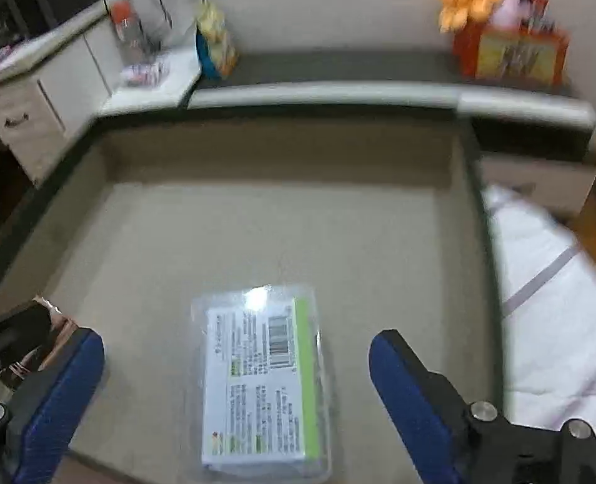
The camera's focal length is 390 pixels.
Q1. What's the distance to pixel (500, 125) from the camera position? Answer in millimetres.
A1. 851 mm

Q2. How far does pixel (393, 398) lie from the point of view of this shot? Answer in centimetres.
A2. 9.8 cm

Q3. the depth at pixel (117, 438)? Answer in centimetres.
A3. 15.2 cm

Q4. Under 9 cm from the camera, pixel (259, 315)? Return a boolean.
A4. False

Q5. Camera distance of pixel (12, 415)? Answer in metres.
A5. 0.060 m

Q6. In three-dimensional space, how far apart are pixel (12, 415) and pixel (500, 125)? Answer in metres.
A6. 1.035 m

